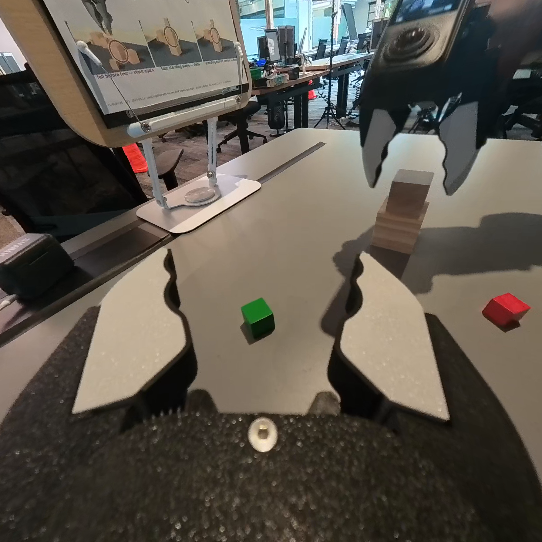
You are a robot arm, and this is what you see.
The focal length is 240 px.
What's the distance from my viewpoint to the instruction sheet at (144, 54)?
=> 30.8 centimetres
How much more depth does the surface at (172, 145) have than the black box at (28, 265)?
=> 340.4 centimetres
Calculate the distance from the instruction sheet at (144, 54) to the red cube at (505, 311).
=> 49.9 centimetres
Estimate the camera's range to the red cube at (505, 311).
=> 22.7 centimetres
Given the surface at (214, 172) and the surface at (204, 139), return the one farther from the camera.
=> the surface at (204, 139)
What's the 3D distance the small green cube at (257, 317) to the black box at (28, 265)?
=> 30.5 centimetres
